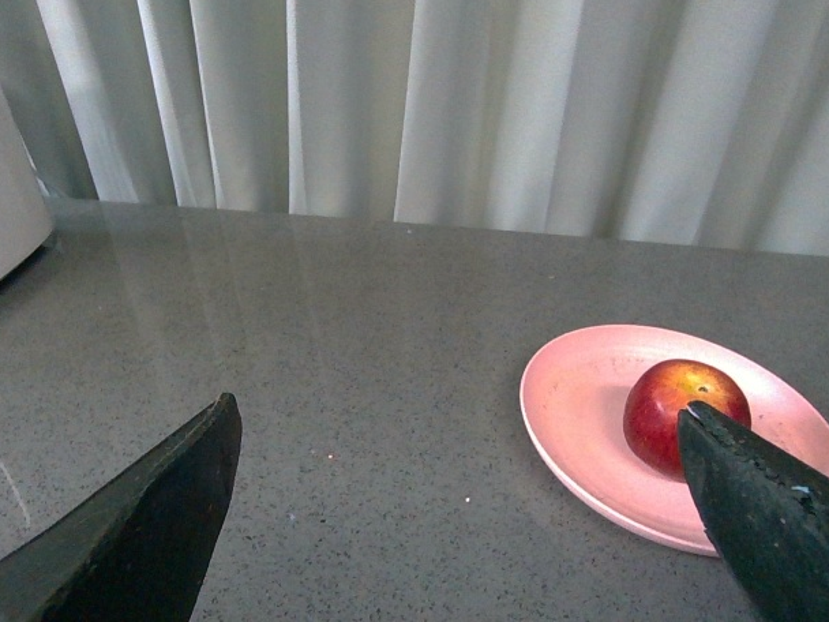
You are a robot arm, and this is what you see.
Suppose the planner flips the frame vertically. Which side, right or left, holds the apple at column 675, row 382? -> right
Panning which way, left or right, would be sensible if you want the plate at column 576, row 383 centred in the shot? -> right
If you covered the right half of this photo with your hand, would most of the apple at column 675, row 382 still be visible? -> no
